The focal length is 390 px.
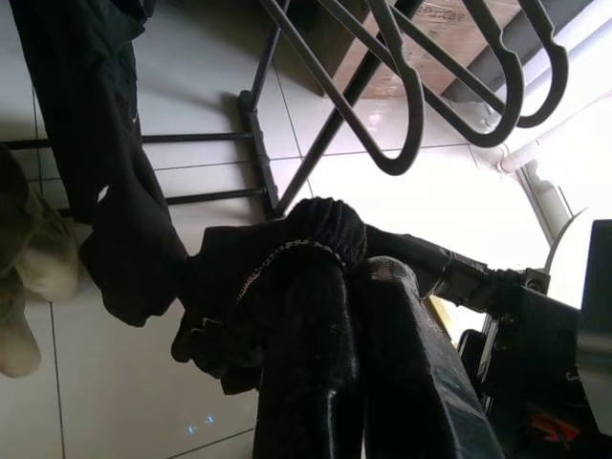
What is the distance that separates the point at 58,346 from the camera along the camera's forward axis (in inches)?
26.59

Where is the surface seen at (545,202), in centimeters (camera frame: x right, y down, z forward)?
(70.1, -8.2, 111.1)

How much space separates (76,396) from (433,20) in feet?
3.46

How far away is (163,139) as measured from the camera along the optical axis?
0.84 meters

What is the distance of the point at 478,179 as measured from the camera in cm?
109.9

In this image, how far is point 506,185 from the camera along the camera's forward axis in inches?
44.38

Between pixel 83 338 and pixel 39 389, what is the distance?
9.8 cm

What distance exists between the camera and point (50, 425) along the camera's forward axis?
642 millimetres

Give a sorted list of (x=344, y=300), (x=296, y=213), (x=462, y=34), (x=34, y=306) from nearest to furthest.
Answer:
1. (x=344, y=300)
2. (x=296, y=213)
3. (x=34, y=306)
4. (x=462, y=34)

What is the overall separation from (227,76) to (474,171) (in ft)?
2.38

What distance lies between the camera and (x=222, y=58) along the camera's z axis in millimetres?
946

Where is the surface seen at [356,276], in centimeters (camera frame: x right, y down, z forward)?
(1.1, 1.0, 8.0)

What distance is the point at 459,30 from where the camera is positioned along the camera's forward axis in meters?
0.95

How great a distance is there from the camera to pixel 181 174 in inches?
32.94

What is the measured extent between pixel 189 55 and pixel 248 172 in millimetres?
321

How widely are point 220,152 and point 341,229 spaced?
2.732 feet

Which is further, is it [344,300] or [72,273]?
[72,273]

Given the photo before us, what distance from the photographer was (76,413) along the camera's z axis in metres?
0.66

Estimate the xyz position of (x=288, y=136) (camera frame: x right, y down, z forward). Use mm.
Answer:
(-37, -229, 946)

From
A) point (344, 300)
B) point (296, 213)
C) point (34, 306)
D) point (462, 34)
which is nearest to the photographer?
point (344, 300)

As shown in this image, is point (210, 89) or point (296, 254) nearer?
point (296, 254)

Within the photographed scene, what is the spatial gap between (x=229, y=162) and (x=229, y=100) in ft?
0.52
